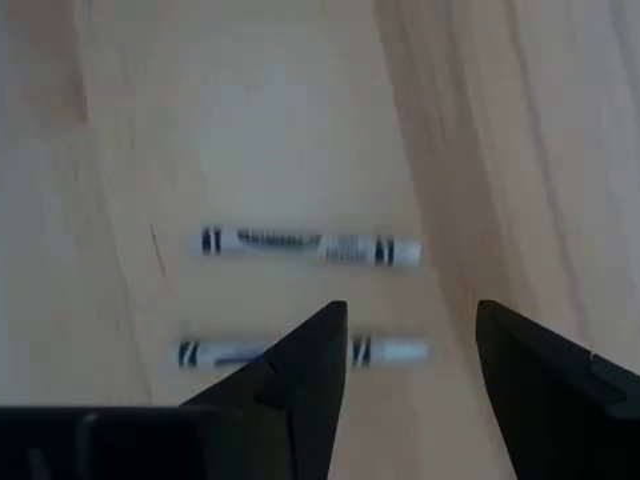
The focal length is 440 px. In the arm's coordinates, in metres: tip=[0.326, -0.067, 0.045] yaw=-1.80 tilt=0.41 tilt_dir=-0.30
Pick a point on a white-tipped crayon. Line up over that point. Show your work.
White-tipped crayon: at (342, 248)
Going straight down, the gripper lands at: (400, 299)
Gap right in the picture ≈ -0.022 m
Gap up in the picture ≈ 0.019 m
Picture right, in the arm's axes = (cos(yaw), sin(yaw)) = (cos(-1.80), sin(-1.80)) = (-0.227, -0.974)
Picture up, in the arm's axes = (-sin(yaw), cos(yaw)) = (0.974, -0.227)
Move = gap right × picture right + gap up × picture up = -0.022 × (-0.227, -0.974) + 0.019 × (0.974, -0.227) = (0.024, 0.017) m
Target = tip + move = (0.326, -0.067) + (0.024, 0.017) = (0.350, -0.050) m
Distance to move = √(0.024² + 0.017²) = 0.029 m
Lined up to begin with (within 0.02 m)? 0.029 ≥ 0.02, so no
